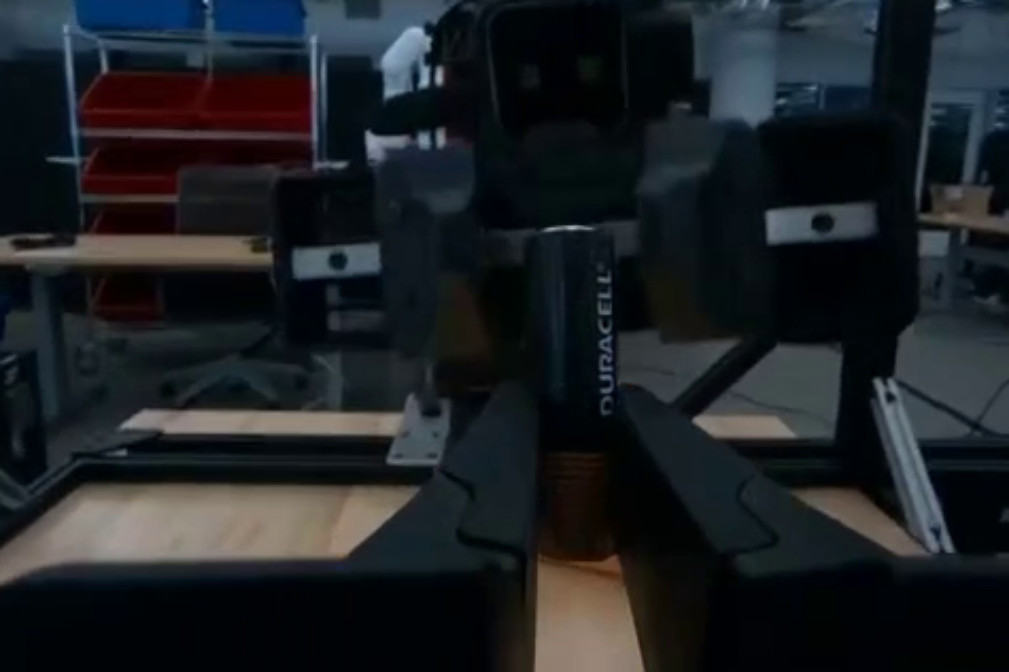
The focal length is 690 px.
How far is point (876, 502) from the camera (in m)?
0.615
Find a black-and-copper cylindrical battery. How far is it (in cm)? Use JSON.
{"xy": [570, 254], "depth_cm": 10.4}
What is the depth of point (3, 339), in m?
3.055
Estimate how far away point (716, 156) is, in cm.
17.4
